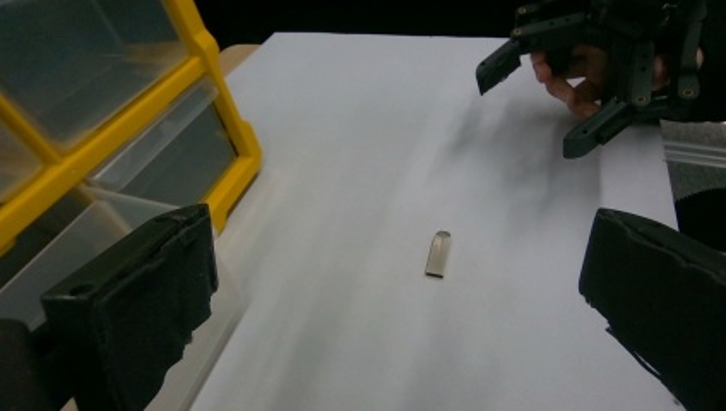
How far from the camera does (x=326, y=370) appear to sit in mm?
225

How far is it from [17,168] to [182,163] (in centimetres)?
10.2

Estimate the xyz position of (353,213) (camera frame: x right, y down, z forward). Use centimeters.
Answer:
(-0.8, 0.6, 30.9)

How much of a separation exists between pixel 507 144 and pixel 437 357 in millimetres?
208

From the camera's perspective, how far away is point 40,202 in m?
0.187

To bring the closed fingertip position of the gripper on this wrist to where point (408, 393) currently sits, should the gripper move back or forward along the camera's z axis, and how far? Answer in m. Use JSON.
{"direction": "forward", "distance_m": 0.097}

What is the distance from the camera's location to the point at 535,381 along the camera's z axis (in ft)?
0.678

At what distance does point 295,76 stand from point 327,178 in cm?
20.7

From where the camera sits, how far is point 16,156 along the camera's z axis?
18.1 cm

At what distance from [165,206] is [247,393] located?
0.121 m

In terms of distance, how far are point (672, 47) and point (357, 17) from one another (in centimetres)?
49.4

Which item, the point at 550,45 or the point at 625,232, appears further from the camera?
the point at 550,45

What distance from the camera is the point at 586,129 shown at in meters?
0.229

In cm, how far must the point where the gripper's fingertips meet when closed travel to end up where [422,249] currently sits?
16.7

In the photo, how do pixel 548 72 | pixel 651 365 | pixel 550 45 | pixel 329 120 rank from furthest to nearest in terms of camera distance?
pixel 329 120 → pixel 548 72 → pixel 550 45 → pixel 651 365

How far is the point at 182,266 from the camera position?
0.246 feet

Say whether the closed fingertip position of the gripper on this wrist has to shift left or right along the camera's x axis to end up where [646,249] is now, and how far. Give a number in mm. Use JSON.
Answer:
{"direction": "right", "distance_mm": 45}

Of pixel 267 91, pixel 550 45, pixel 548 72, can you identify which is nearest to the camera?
pixel 550 45

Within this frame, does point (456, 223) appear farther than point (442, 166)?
No

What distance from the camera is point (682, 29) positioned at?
23.1 centimetres

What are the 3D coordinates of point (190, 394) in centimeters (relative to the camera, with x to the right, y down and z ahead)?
(-10.5, 11.5, 22.5)

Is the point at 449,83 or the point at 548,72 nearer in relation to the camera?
the point at 548,72

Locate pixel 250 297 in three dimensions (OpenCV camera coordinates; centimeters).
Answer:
(-8.1, 6.5, 26.6)

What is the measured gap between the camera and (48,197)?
19.1cm

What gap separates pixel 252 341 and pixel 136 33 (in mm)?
209

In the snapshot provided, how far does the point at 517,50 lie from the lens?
281mm

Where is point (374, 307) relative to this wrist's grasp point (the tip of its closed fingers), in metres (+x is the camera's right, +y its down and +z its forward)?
(-0.002, 0.061, 0.136)
